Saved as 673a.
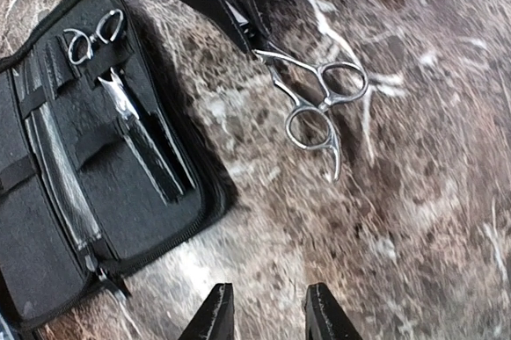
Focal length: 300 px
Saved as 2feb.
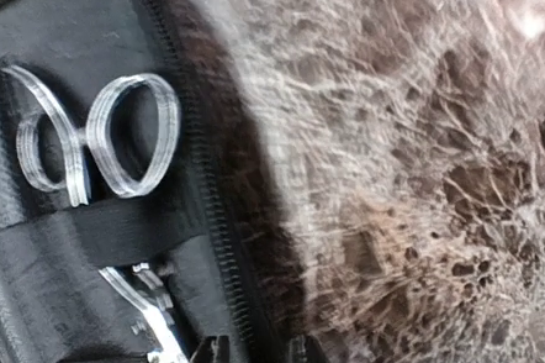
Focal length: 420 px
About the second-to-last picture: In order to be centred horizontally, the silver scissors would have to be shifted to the right.
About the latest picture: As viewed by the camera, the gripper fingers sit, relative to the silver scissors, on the right.
